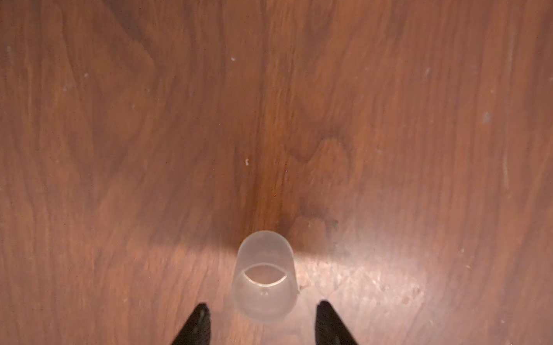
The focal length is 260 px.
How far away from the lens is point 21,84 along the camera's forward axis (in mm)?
108

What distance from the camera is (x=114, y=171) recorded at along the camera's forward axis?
0.380ft

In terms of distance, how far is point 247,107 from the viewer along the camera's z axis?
0.359 feet

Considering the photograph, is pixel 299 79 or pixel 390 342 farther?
pixel 390 342

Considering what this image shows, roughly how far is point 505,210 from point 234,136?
0.121 meters

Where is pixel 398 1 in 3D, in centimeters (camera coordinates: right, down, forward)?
(4.7, -6.2, 10.1)

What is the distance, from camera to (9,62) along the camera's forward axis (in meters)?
0.106

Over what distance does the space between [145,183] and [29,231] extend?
6.5cm

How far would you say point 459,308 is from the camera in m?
0.128

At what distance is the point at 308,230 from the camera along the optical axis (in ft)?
0.393

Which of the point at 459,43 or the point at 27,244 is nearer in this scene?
the point at 459,43

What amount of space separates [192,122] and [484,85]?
0.120 m

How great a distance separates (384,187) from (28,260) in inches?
6.86

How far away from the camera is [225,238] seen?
12.1cm

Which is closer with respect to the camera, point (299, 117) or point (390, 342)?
point (299, 117)

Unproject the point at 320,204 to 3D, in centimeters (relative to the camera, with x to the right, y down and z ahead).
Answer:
(1.9, 1.3, 11.7)

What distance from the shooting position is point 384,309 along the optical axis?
5.05 inches

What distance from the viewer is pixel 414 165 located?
114 mm

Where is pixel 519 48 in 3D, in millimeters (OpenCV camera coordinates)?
(94, -45, 104)

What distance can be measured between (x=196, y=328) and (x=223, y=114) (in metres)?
0.074

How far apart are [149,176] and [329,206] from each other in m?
0.082
